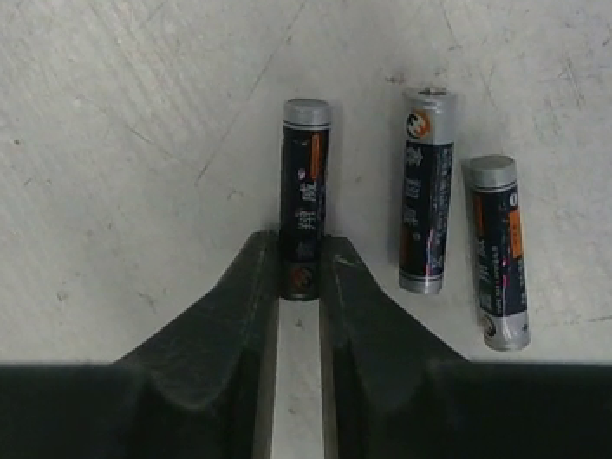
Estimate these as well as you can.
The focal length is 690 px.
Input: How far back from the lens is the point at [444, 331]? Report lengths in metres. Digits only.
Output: 0.159
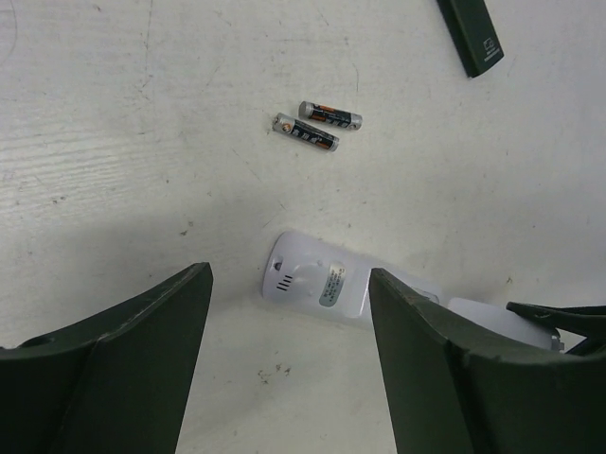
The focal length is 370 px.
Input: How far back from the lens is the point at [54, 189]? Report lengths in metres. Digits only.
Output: 0.170
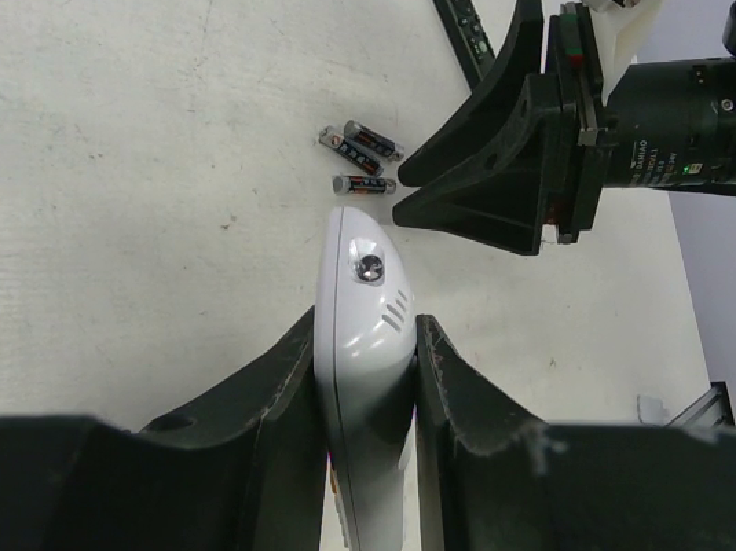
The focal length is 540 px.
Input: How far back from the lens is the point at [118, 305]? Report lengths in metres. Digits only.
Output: 0.210
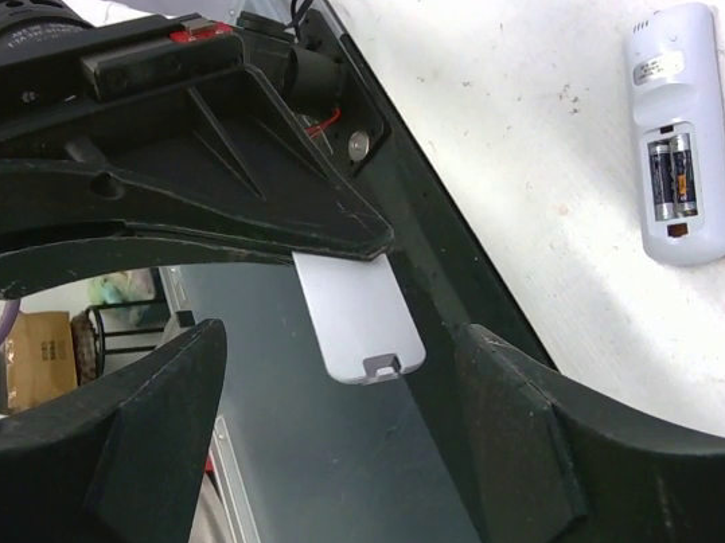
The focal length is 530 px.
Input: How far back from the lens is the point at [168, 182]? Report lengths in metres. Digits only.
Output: 0.147
